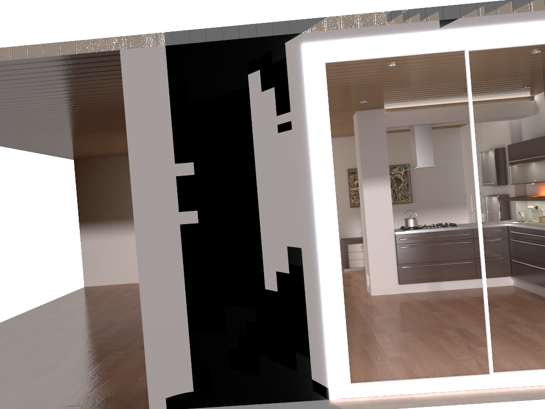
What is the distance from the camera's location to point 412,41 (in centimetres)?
343

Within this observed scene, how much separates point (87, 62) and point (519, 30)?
3.27 m

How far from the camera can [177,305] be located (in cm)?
351

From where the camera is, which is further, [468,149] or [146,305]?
[468,149]

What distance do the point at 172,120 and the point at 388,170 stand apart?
13.6 ft

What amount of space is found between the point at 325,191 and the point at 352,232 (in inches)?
256

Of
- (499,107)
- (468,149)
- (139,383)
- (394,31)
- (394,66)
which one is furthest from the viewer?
(468,149)

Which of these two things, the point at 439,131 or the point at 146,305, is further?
the point at 439,131

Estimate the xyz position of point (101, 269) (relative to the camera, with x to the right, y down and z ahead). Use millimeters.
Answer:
(-3618, 1383, 10011)

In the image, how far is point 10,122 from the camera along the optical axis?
572 centimetres

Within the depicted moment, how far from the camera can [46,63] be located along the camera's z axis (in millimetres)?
3682

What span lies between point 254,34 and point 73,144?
5450 millimetres

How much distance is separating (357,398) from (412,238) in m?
3.68

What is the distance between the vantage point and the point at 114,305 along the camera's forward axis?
7.68 meters

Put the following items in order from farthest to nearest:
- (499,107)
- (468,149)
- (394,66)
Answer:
(468,149), (499,107), (394,66)

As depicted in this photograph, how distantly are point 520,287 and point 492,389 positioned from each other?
3.68 metres

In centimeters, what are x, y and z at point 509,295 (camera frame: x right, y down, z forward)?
(312, 120, 622)

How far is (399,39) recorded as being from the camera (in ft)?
11.3

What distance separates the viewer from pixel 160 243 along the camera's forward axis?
3508mm

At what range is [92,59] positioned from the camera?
145 inches

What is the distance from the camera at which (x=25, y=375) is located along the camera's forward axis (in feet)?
15.0

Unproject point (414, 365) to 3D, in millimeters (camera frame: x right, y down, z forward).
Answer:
(1211, 1369, 4013)
